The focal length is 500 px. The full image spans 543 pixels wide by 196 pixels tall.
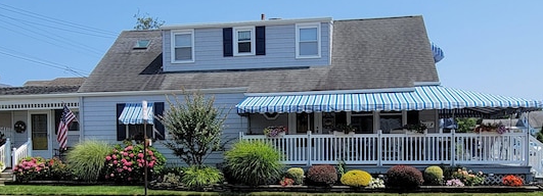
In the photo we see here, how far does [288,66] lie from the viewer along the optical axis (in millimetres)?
17837

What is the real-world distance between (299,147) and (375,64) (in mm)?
4443

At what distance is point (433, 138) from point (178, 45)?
32.1ft

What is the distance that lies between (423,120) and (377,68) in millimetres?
2272

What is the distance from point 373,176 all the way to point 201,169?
15.9 feet

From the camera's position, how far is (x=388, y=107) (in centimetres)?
1385

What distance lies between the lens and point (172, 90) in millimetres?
16748

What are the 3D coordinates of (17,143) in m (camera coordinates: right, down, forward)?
(-9.95, 1.78, 19.48)

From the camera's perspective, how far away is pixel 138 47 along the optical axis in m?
20.6

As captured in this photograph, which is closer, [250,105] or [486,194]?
[486,194]

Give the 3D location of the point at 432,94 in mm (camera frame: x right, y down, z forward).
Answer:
(4655, -103, 14514)

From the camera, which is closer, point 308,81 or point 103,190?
point 103,190

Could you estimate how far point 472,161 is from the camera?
13757 millimetres

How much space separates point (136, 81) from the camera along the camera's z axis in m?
17.9

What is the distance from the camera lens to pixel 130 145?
1606 centimetres

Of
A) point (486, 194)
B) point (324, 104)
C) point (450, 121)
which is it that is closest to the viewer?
point (486, 194)

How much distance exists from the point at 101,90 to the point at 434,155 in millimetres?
11224

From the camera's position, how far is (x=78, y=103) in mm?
17715

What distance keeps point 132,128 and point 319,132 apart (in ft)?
21.4

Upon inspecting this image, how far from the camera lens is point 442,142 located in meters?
13.9

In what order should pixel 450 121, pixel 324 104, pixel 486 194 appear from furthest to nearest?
pixel 450 121
pixel 324 104
pixel 486 194

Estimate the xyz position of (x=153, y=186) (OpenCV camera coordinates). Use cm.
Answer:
(-329, 248, 1392)

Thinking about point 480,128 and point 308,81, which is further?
point 308,81
